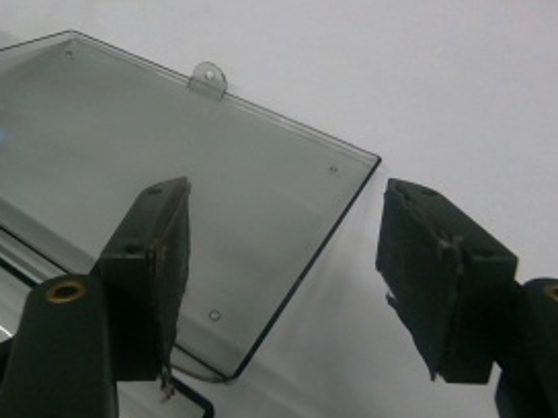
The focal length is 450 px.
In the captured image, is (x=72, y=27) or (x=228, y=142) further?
(x=72, y=27)

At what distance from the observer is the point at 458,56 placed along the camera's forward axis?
0.803 feet

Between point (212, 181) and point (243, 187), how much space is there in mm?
14

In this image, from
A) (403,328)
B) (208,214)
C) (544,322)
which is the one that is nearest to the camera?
(544,322)

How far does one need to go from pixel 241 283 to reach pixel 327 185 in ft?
0.19

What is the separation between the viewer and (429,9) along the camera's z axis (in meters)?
0.27

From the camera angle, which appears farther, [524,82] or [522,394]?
[524,82]

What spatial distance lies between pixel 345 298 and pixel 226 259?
0.05 meters

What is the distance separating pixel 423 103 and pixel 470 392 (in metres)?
0.13

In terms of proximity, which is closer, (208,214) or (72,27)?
(208,214)

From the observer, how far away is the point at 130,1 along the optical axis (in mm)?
262

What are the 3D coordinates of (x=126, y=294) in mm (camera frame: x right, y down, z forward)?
(-24, 14, 70)

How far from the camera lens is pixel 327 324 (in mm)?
158

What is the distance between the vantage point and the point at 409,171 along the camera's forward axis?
0.651ft

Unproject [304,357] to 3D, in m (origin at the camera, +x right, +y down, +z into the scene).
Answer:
(0.008, 0.049, 0.150)

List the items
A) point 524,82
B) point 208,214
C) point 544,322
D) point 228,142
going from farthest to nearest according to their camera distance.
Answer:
point 524,82 > point 228,142 > point 208,214 > point 544,322

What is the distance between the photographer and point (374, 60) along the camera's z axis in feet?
0.79

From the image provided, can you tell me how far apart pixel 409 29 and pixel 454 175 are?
4.12 inches

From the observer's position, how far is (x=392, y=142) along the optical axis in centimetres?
20.7

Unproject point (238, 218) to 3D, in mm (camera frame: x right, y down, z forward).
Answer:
(-16, 4, 179)

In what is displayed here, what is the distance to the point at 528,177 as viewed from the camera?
0.20 meters

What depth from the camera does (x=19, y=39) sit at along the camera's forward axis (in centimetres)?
23.6

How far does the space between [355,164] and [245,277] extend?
0.07 metres
